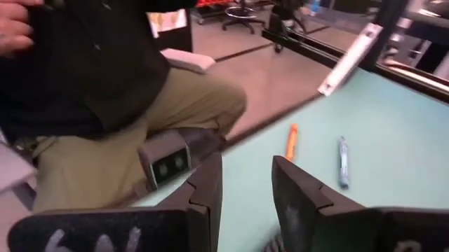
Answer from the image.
If the hand keeps moving straight where it points, how far until the fingertips are level with the orange crayon (cm)? Leave out the unit.
Answer: 21.2
Are the gripper and the orange crayon aligned to within 5 cm? (Y/N)
Answer: N
